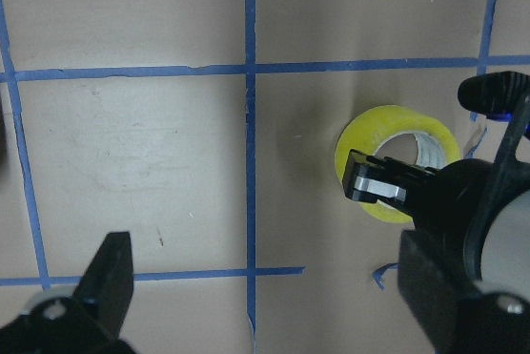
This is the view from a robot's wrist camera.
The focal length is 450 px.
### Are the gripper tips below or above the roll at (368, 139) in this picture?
below

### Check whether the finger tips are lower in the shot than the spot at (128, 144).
yes

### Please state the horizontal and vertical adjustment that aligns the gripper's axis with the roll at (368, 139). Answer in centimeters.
right 11.2, down 2.4

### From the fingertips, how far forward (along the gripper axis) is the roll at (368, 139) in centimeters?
26.9

